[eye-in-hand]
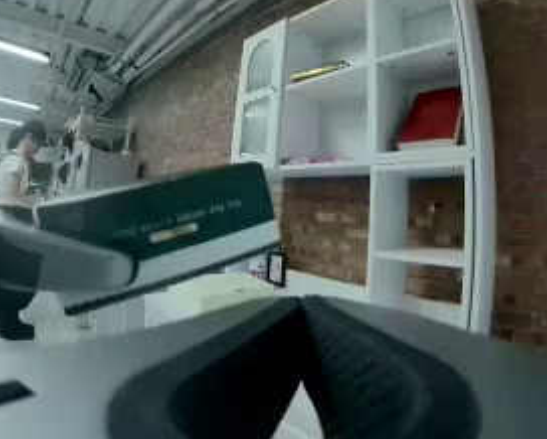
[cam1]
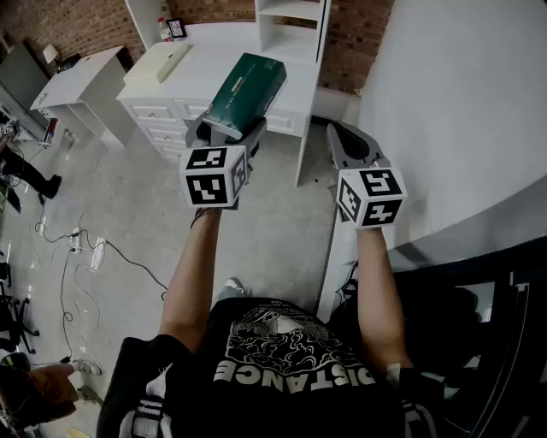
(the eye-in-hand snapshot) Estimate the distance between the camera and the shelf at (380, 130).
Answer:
83.8 cm
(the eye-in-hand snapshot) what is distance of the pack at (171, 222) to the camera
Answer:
19.9 cm
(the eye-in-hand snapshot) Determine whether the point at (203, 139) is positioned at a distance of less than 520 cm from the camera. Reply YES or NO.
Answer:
YES
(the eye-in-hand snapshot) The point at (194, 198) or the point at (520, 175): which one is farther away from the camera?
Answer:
The point at (520, 175)
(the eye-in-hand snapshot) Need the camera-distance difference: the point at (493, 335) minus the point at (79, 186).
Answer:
-198.4 cm
